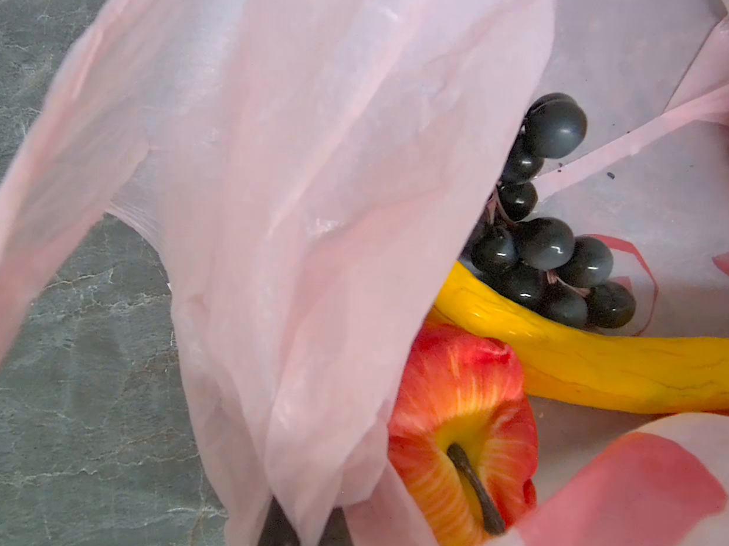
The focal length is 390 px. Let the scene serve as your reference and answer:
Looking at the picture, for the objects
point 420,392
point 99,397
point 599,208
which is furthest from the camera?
point 599,208

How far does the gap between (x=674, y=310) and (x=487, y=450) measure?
0.122 metres

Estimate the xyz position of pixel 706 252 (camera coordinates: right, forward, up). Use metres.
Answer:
(0.154, 0.207, 0.009)

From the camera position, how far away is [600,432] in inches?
6.97

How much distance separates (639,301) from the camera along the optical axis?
0.640 feet

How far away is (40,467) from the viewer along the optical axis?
134mm

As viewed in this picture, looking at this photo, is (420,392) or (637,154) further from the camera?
(637,154)

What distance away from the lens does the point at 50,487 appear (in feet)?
0.437

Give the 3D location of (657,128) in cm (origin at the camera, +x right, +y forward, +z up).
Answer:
(14.2, 22.0, 6.7)

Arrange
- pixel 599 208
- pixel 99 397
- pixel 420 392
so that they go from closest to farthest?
pixel 420 392 → pixel 99 397 → pixel 599 208

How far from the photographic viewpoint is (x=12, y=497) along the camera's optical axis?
13.0cm

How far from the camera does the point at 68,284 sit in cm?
15.1

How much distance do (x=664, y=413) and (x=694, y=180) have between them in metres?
0.113

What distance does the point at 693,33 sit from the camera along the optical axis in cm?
23.9

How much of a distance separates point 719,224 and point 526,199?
0.105 m

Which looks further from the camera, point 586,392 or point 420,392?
point 586,392

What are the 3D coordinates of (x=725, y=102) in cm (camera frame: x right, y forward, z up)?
(17.8, 22.8, 8.0)

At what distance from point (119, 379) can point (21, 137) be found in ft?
0.383

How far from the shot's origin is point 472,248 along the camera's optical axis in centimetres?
17.4

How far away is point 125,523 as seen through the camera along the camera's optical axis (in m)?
0.136

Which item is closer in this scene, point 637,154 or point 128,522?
point 128,522

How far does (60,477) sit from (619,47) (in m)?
0.322

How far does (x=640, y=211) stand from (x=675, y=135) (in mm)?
46
